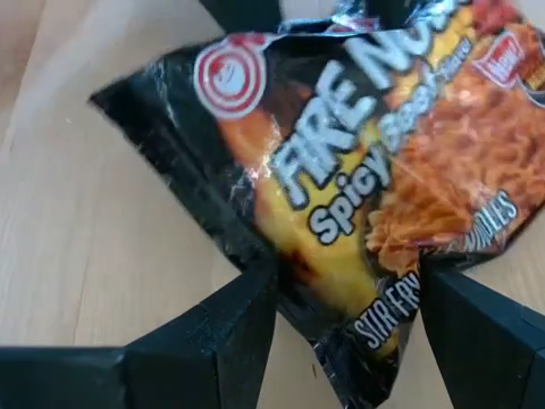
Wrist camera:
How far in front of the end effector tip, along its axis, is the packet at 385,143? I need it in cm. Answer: 0.6 cm
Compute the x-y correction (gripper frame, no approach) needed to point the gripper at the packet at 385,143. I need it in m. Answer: 0.010 m right and 0.037 m up
